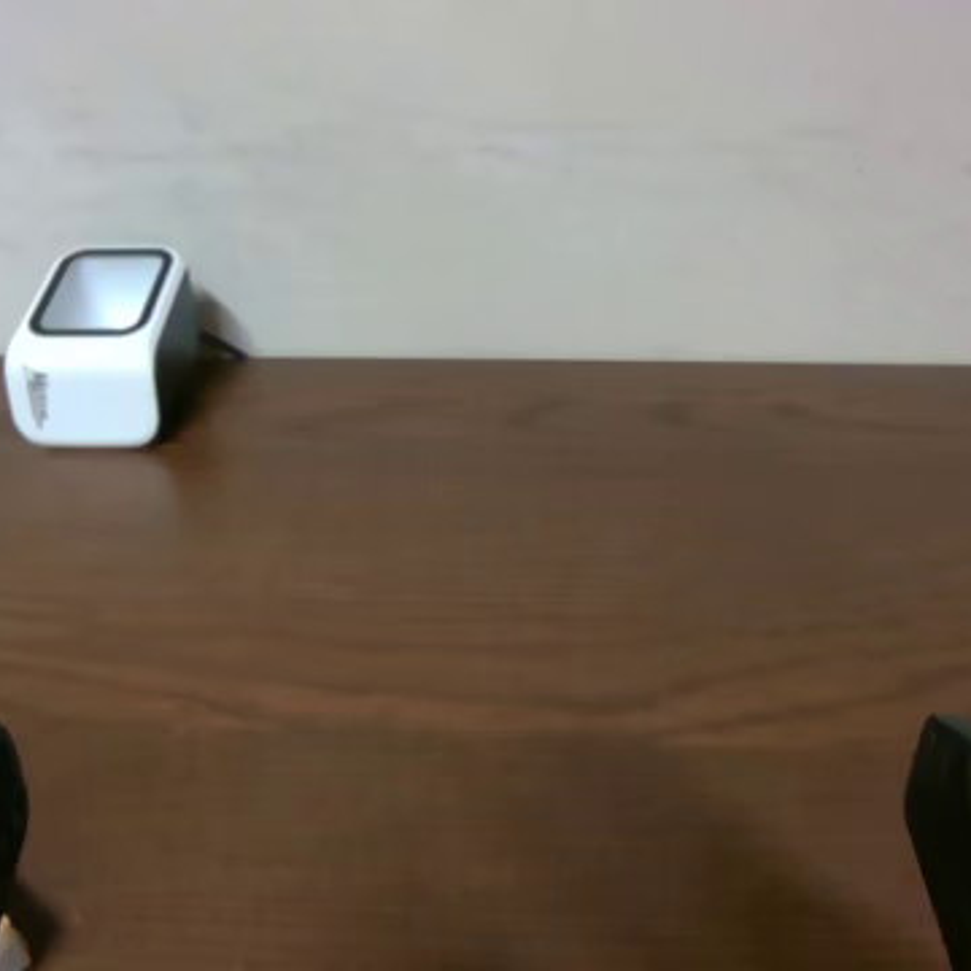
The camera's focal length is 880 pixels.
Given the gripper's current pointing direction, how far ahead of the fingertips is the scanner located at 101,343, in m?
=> Along where the gripper points, the separation between its tips and the scanner located at 101,343 is 0.388 m.
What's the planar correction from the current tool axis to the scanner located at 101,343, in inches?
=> The in-plane displacement from the gripper axis to the scanner located at 101,343 amounts to 7.7 in left and 2.2 in down.
